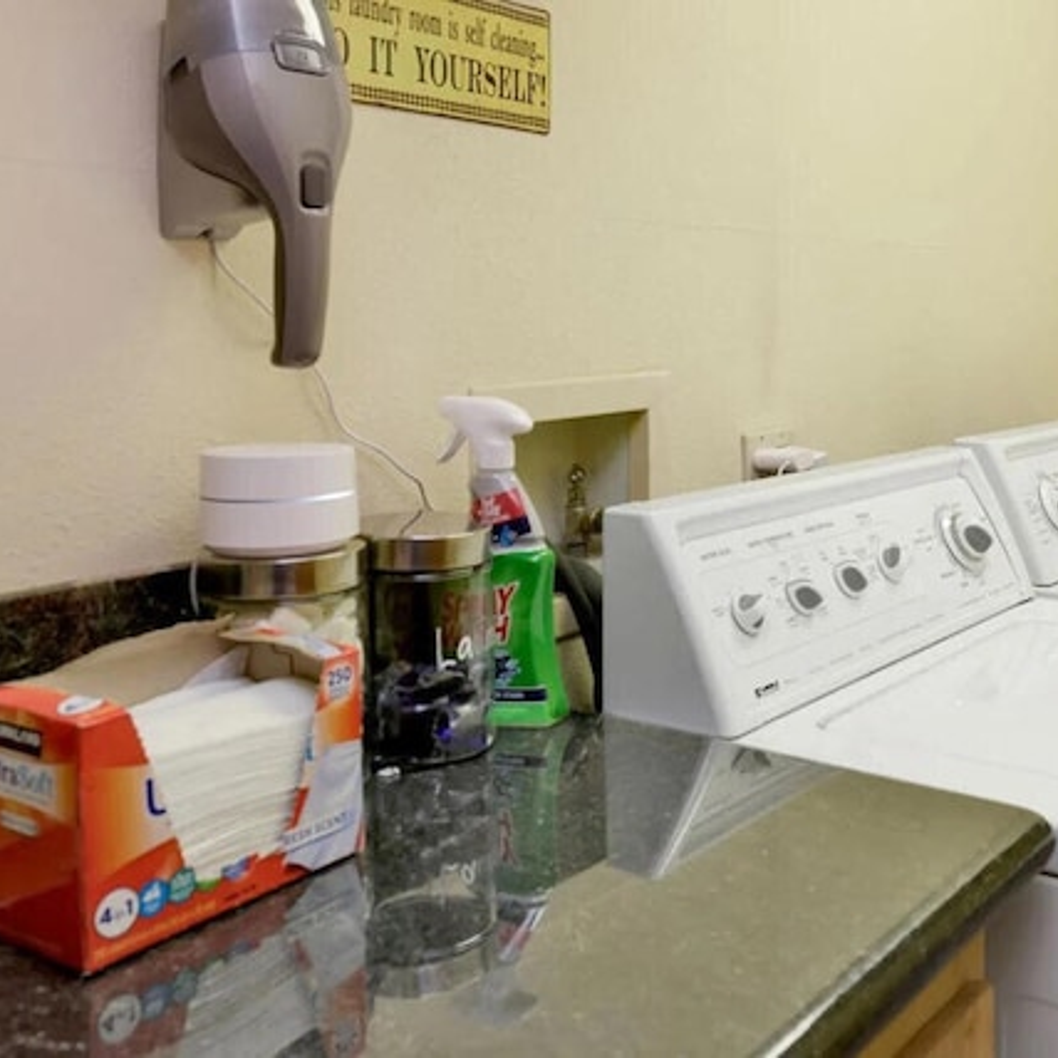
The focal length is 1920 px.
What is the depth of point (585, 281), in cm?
163.0
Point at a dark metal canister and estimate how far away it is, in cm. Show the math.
Location: (427, 638)
Opposite edges: (427, 511), (427, 764)
Size in pixels = 764 - 511 = 253 px
Real size ≈ 17.8 cm
Distance from the camera = focal length * real size / size in pixels = 1920 * 17.8 / 253 = 135.1 cm
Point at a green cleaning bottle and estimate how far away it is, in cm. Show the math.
Location: (511, 566)
Opposite edges: (484, 397), (538, 727)
Size in pixels = sqrt((538 - 484)^2 + (727 - 397)^2) = 334 px
Real size ≈ 25.1 cm
Distance from the camera = focal length * real size / size in pixels = 1920 * 25.1 / 334 = 144.3 cm
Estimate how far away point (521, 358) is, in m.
1.57
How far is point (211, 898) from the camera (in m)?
1.10
